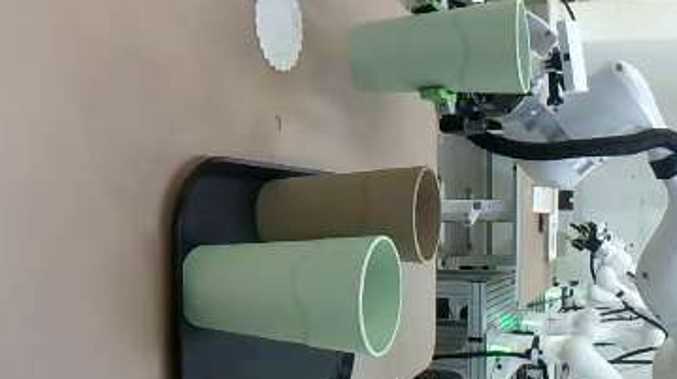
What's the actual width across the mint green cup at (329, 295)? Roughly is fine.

7 cm

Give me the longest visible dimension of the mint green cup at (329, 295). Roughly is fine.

16 cm

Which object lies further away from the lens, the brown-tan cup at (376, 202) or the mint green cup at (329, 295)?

the brown-tan cup

